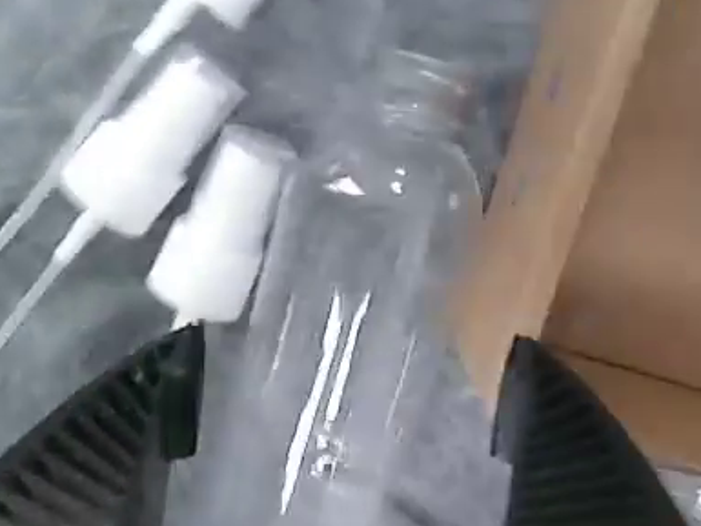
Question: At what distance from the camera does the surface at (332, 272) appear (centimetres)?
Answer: The depth is 20.5 centimetres.

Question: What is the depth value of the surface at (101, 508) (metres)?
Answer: Maybe 0.094 metres.

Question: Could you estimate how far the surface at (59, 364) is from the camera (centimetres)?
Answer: Depth: 21.2 centimetres.

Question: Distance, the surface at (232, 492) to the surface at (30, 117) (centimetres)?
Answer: The distance is about 11.1 centimetres.

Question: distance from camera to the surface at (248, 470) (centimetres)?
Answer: It's about 22.0 centimetres away.

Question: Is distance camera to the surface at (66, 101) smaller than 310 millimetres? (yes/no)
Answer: yes

